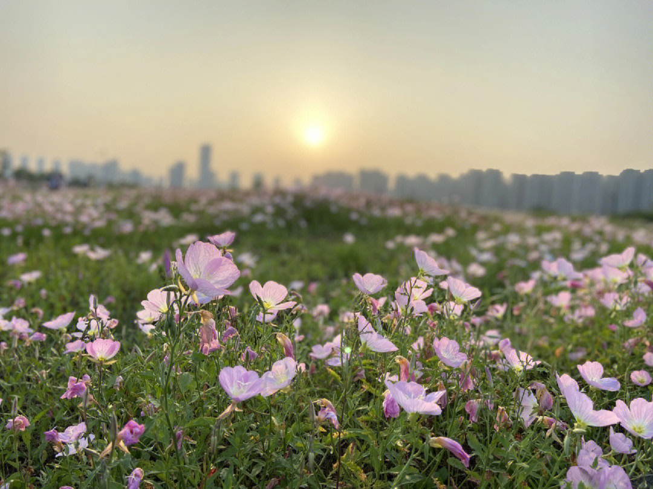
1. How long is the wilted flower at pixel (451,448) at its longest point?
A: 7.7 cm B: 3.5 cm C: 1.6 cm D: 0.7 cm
B
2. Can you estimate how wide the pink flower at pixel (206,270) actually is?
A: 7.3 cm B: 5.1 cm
B
